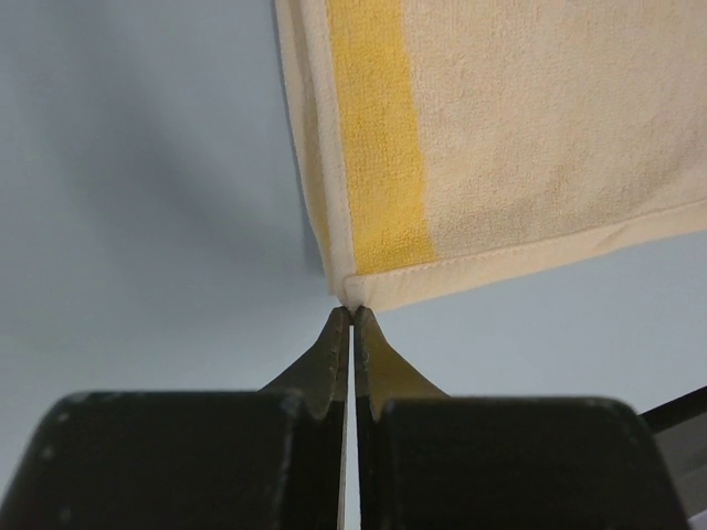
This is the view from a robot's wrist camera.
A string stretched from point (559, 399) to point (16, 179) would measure 0.146m.
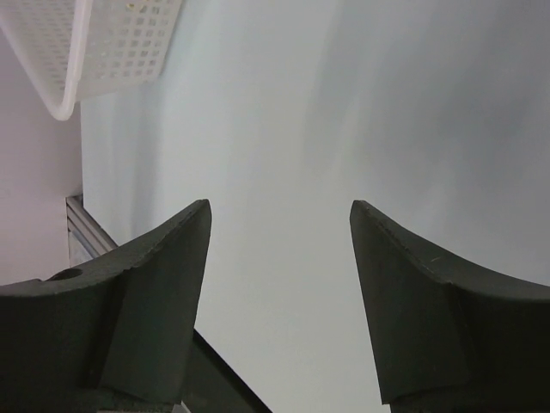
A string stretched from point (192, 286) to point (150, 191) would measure 0.340m.
